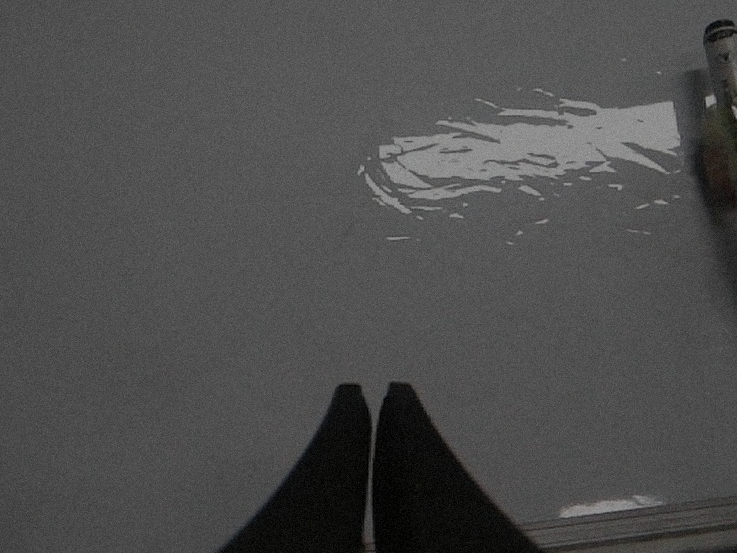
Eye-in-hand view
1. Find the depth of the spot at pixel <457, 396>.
258 mm.
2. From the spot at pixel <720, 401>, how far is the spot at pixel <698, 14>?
186 mm.
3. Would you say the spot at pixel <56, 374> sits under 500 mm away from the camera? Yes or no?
Yes.
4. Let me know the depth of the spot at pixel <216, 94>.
311 mm.
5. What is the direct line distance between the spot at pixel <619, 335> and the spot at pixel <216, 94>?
207 mm.
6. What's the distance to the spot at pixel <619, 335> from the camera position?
262 mm.
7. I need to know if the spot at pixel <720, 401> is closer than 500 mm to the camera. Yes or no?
Yes.
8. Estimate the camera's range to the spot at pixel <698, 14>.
317 mm.
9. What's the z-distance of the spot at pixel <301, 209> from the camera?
288 mm.
